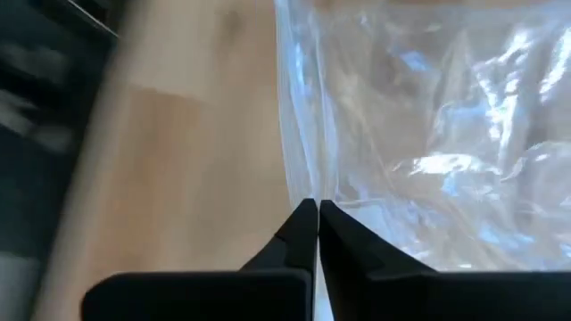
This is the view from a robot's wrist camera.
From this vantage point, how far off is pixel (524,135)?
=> Roughly 15.0 cm
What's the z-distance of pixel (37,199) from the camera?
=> Roughly 15.1 cm
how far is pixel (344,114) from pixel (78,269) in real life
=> Roughly 16.5 cm
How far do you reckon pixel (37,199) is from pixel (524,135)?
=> Roughly 25.9 cm
